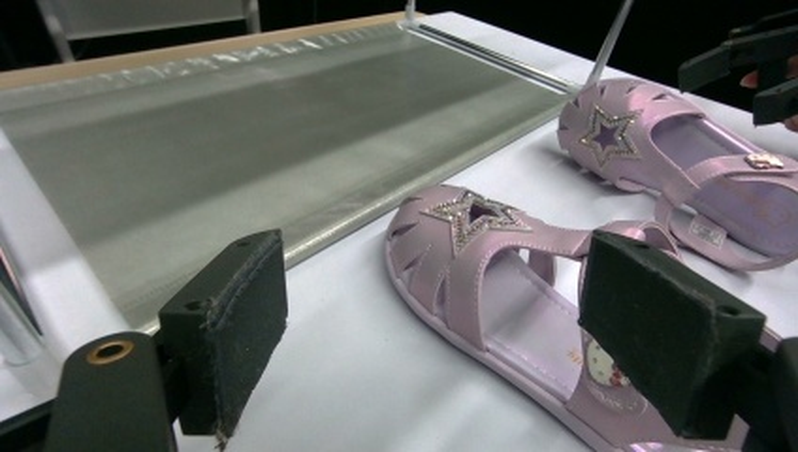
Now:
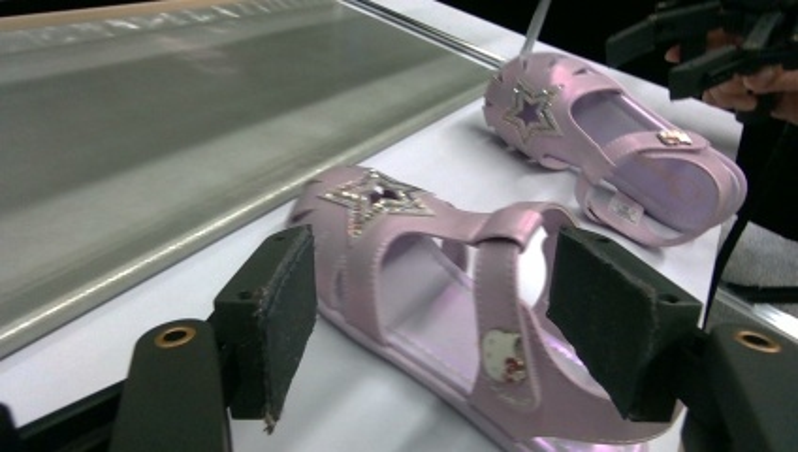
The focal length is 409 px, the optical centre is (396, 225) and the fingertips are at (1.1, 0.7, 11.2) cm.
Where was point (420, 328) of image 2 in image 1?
[515, 336]
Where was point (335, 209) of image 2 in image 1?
[437, 224]
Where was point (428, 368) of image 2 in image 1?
[525, 373]
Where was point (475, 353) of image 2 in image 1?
[571, 359]
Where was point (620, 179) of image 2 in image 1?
[700, 202]
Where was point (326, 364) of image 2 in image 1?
[428, 366]
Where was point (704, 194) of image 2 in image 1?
[795, 218]
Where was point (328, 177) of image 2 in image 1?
[426, 195]
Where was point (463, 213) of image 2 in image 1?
[561, 230]
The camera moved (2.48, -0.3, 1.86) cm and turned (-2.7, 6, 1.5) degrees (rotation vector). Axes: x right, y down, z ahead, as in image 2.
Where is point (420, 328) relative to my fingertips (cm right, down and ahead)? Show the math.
In image 1: (515, 336)
Lens distortion: small
Without the rotation = (515, 336) rotated by (2.7, -6, -1.5) degrees = (471, 311)
Shift in x = 471 - 420 = 51 px
Pixels from centre = 471 - 396 = 75 px
Depth = (focal length * move right - pixels from centre * move ahead) / shift = (409 * 2.48 - 75 * 1.86) / 51 = (1014.32 - 139.5) / 51 = 874.82 / 51 = 17.2 cm
Right of the camera = (x - centre x) * depth / focal length = (420 - 396) * 17.2 / 409 = 1.0 cm
Down from the camera = (y - centre y) * depth / focal length = (328 - 225) * 17.2 / 409 = 4.3 cm
Offset = (right, down, depth) - fingertips = (1.0, 4.3, 17.2) - (1.1, 0.7, 11.2) = (-0.1, 3.6, 6.0) cm
Would closing now pinch that exact spot? no
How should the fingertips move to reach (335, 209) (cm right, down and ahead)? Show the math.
In image 1: (437, 224)
Lens distortion: small
Without the rotation = (437, 224) rotated by (2.7, -6, -1.5) degrees = (394, 204)
Shift in x = 394 - 335 = 59 px
Pixels from centre = 394 - 396 = -2 px
Depth = (focal length * move right - pixels from centre * move ahead) / shift = (409 * 2.48 - (-2) * 1.86) / 59 = (1014.32 - (-3.72)) / 59 = 1018.04 / 59 = 17.3 cm
Right of the camera = (x - centre x) * depth / focal length = (335 - 396) * 17.3 / 409 = -2.6 cm
Down from the camera = (y - centre y) * depth / focal length = (209 - 225) * 17.3 / 409 = -0.7 cm
Offset = (right, down, depth) - fingertips = (-2.6, -0.7, 17.3) - (1.1, 0.7, 11.2) = (-3.7, -1.4, 6.1) cm
Would closing now pinch that exact spot? no
